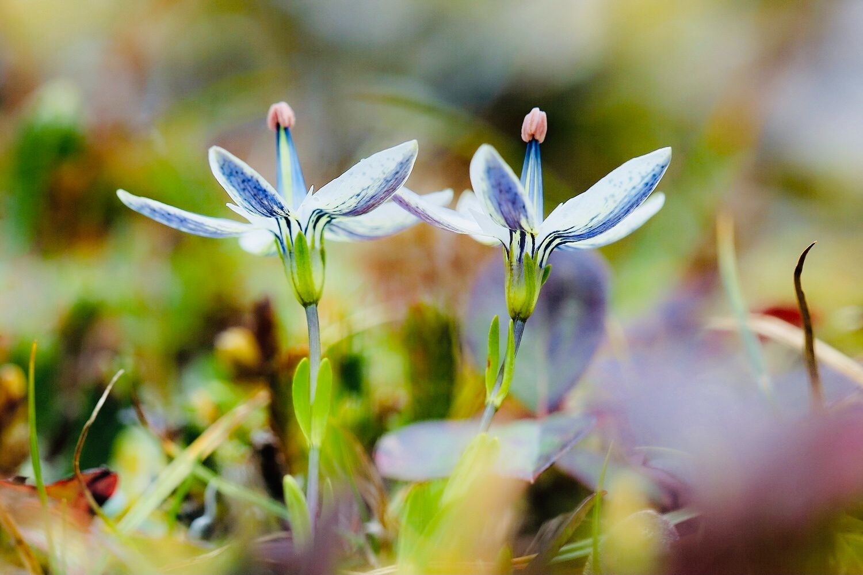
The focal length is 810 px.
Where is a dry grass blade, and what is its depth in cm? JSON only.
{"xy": [808, 335], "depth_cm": 5.4}
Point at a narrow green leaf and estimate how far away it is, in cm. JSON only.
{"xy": [35, 452], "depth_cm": 5.0}
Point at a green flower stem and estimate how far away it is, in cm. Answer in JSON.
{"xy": [312, 385], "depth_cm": 5.1}
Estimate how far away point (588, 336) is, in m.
0.069
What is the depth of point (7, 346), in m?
0.077
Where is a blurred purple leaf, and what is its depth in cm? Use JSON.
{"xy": [455, 436], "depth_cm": 6.3}
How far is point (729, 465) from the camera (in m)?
0.042
